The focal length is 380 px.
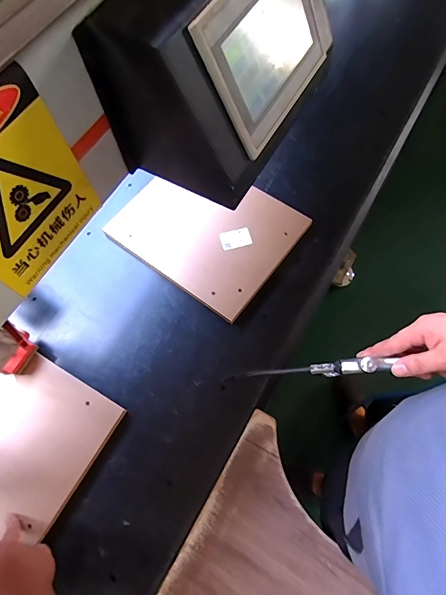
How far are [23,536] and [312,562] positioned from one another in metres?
0.444

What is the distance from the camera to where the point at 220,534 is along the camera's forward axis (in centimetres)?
58.8

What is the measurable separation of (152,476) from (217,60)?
598 millimetres

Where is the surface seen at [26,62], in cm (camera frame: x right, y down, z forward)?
(-16.8, -20.0, 32.1)

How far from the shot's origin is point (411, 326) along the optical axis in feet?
1.431

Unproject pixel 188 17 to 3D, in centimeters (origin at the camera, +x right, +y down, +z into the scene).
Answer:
(-3.2, -25.2, 34.0)

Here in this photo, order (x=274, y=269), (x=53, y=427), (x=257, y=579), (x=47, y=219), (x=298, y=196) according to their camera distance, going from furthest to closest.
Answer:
(x=298, y=196) → (x=274, y=269) → (x=53, y=427) → (x=257, y=579) → (x=47, y=219)

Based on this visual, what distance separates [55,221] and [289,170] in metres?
0.596

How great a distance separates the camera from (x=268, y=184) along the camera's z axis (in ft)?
2.751

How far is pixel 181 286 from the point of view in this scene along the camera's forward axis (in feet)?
2.448

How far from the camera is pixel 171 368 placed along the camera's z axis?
696mm

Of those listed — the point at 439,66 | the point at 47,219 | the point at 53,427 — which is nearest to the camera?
the point at 47,219

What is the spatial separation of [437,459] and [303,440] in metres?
1.016

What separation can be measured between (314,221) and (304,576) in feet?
2.051

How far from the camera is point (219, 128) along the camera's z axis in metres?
0.395

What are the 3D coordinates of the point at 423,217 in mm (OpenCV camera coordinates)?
(984, -394, 1850)

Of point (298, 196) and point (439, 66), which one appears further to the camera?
point (439, 66)

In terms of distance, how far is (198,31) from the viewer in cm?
34.4

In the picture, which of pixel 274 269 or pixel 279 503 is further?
pixel 274 269

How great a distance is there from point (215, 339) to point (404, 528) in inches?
17.53

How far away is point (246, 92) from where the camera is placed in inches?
16.13

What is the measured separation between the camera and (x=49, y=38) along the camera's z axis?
325 mm

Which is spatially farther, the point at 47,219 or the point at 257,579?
the point at 257,579
